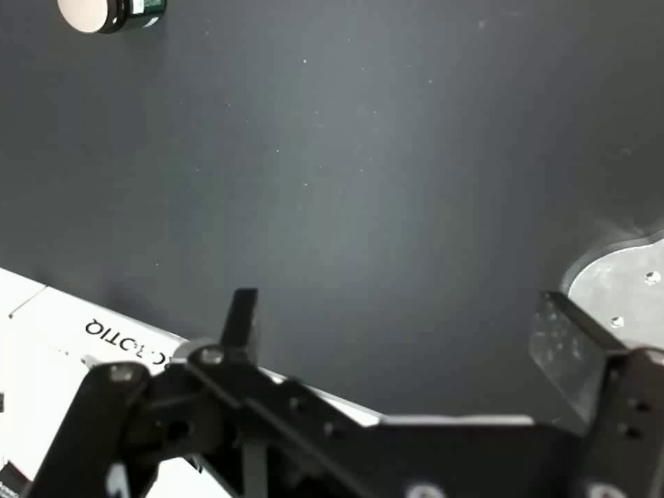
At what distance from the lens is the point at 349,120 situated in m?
0.615

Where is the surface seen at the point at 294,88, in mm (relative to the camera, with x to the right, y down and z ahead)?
(-45, -193, 610)

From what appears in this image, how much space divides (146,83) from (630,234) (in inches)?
24.19

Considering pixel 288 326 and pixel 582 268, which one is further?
pixel 288 326

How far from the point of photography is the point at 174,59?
0.616m

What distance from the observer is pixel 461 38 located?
55.0 centimetres

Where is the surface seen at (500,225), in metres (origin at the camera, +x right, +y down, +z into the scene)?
(0.208, -0.029, 0.641)

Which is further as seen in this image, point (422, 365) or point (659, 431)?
point (422, 365)

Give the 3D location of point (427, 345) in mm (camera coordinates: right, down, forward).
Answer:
(138, 142, 752)

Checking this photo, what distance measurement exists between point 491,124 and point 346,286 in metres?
0.288

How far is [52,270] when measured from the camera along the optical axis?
0.820 meters

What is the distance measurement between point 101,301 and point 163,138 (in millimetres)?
330

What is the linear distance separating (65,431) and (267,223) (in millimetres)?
623

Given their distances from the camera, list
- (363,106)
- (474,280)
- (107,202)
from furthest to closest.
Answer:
(107,202) > (474,280) > (363,106)

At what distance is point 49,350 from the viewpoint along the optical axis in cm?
77.6

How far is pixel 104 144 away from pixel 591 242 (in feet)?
2.110

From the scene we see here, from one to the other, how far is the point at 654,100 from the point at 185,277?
635mm

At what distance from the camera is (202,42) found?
60.2 centimetres

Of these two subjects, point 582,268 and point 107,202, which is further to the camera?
point 107,202

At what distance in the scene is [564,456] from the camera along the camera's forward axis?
0.089m

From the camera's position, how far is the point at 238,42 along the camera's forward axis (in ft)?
1.951

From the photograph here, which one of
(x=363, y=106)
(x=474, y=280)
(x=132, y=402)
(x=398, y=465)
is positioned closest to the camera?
(x=398, y=465)

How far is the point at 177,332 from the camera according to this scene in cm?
83.6
